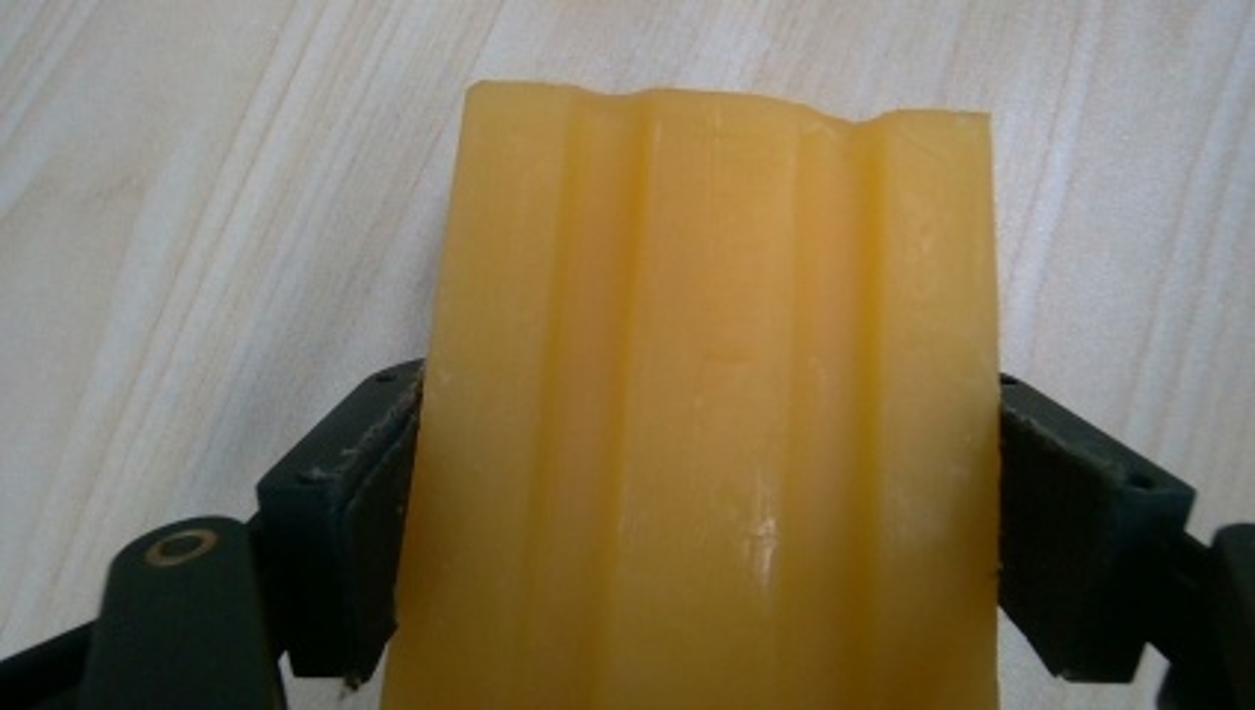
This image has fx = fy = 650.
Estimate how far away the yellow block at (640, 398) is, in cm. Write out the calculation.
True size ≈ 6.3 cm
Edges: (423, 395), (997, 404)
Size in pixels = sqrt((997 - 423)^2 + (404 - 395)^2) = 574 px
Depth = focal length * true size / size in pixels = 650 * 6.3 / 574 = 7.1 cm
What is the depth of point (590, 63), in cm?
12.1
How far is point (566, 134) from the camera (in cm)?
7.6
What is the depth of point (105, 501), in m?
0.110
